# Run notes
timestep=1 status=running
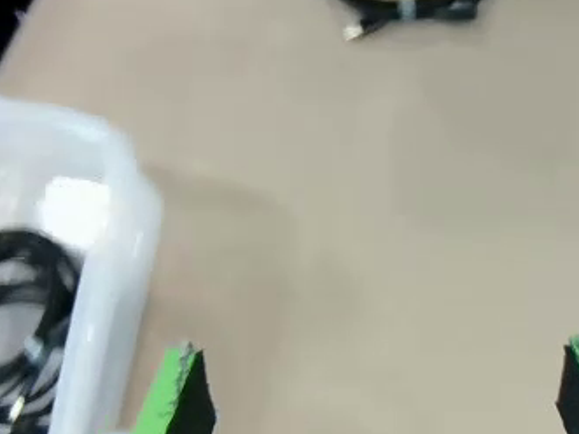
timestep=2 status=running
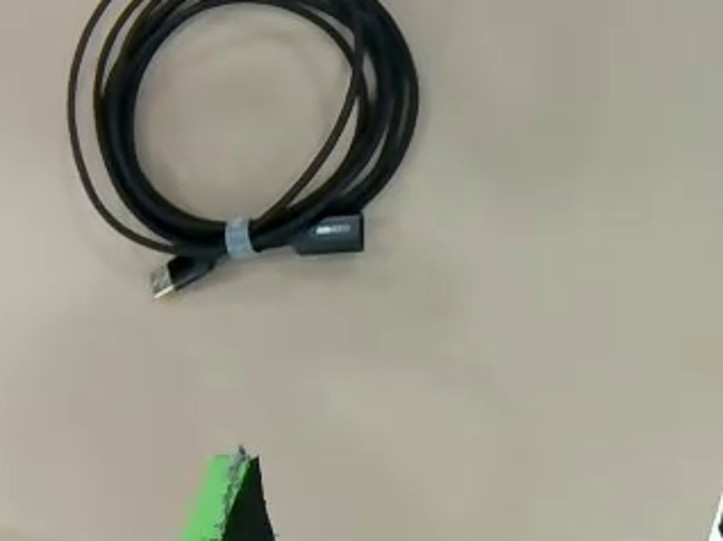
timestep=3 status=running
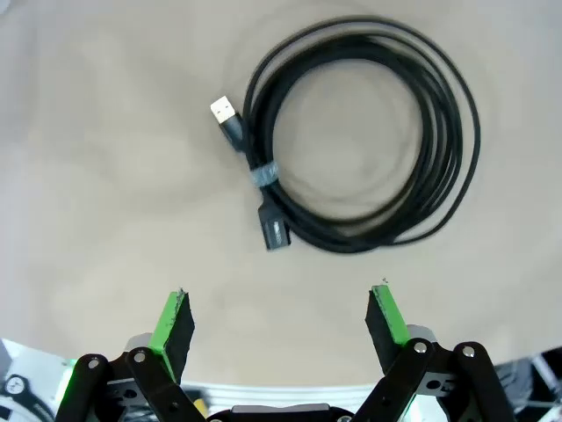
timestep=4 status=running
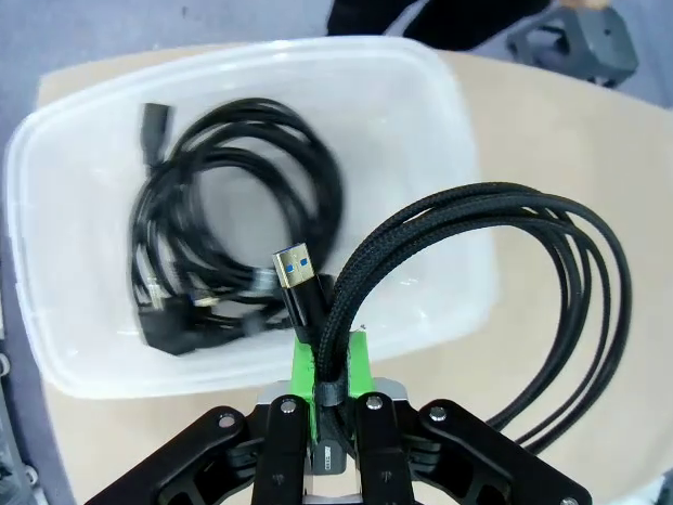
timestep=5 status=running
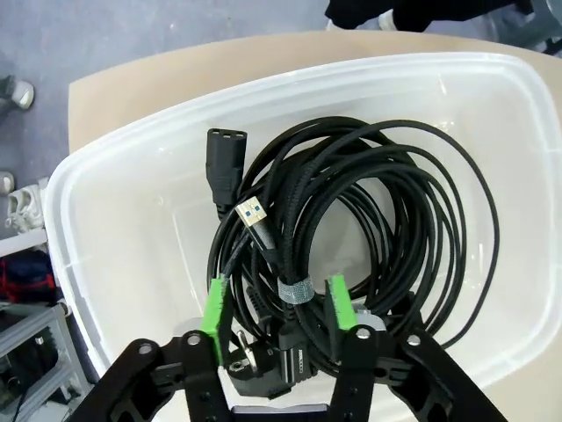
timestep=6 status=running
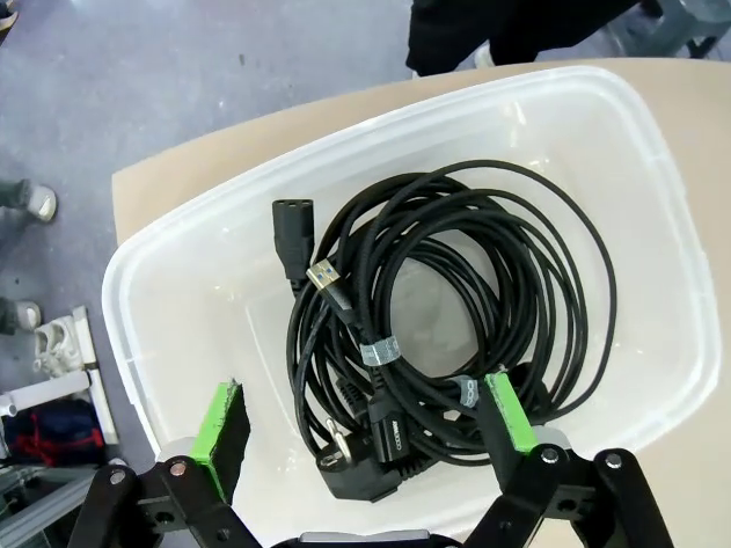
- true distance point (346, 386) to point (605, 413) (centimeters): 16.5
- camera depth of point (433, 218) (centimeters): 22.6
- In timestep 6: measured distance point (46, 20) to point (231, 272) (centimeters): 224.4
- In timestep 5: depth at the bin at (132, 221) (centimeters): 24.8
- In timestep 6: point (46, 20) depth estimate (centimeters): 137.4
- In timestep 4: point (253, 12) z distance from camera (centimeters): 122.3
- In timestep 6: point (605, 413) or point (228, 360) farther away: point (228, 360)
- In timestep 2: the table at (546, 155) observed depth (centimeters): 36.1
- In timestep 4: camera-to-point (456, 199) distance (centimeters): 13.3
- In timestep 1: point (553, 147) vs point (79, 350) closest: point (79, 350)
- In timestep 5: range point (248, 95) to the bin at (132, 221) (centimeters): 15.9
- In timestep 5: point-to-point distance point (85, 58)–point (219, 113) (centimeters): 143.2
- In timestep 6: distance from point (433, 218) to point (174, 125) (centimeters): 134.8
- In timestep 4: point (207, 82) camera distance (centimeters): 24.7
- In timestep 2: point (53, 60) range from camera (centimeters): 40.4
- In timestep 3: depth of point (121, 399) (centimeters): 8.9
